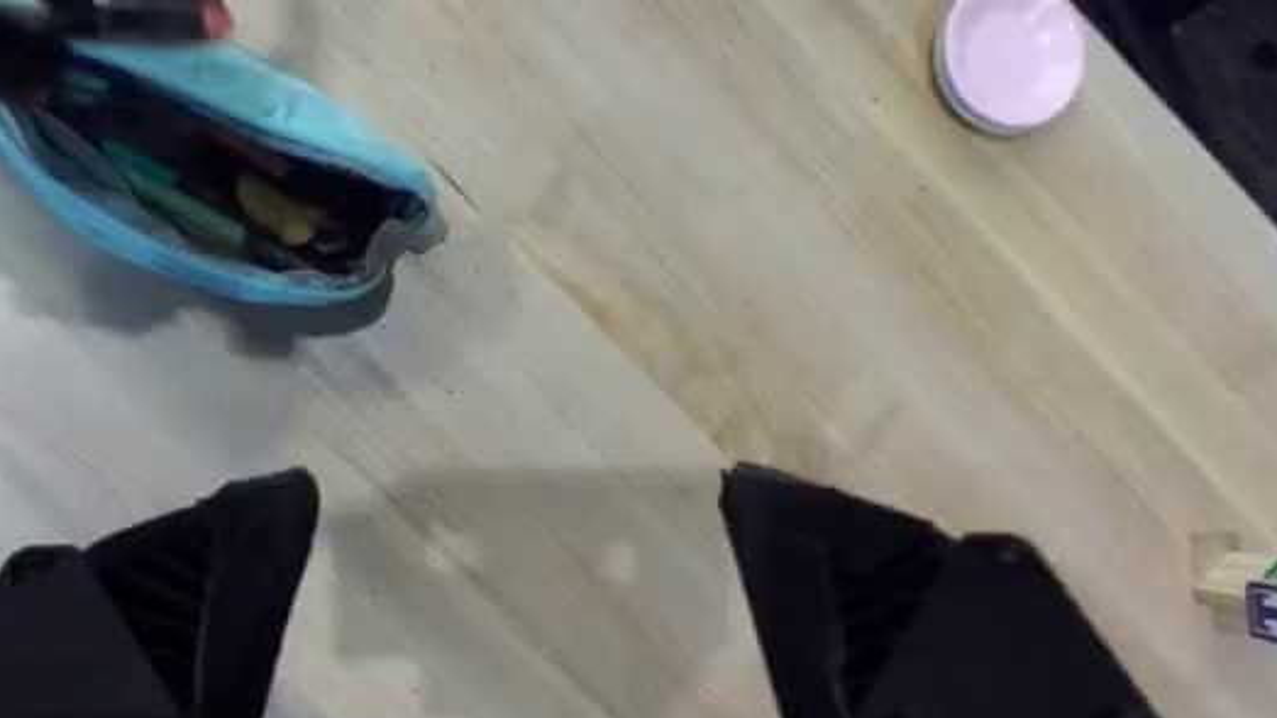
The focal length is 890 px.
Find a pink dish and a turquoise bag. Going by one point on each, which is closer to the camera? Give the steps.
Pink dish: at (1009, 40), depth ≈ 46.3 cm
Turquoise bag: at (272, 113), depth ≈ 34.8 cm
Compare the depths: 34.8 < 46.3
Closer: turquoise bag
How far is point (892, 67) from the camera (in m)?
0.472
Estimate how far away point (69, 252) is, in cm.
42.1
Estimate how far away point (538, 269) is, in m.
0.447
